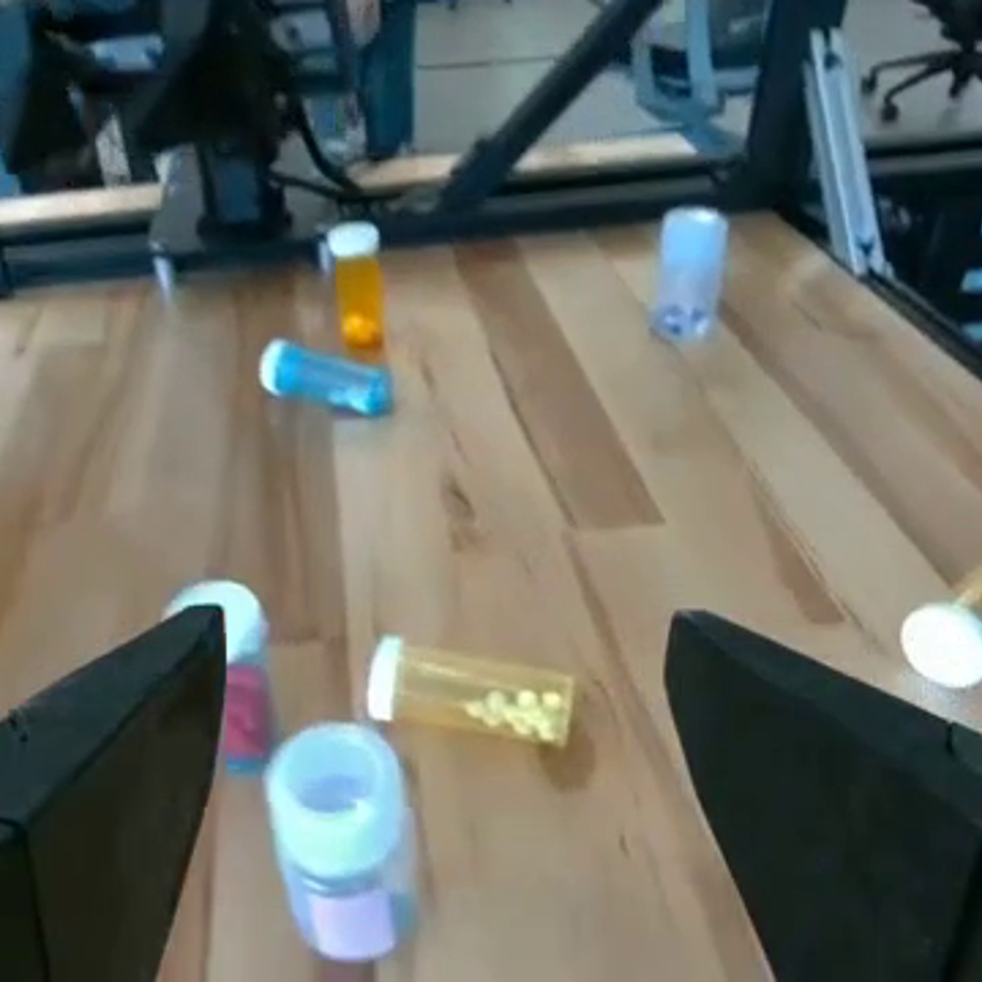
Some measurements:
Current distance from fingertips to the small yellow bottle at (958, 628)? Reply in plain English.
Measured at the fingertips, my distance to the small yellow bottle at (958, 628) is 25.6 cm.

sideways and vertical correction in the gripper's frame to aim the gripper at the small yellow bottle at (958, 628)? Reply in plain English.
In gripper coordinates, pointing the fingers straight at the small yellow bottle at (958, 628) calls for a shift of 17.9 cm right and 8.4 cm down.

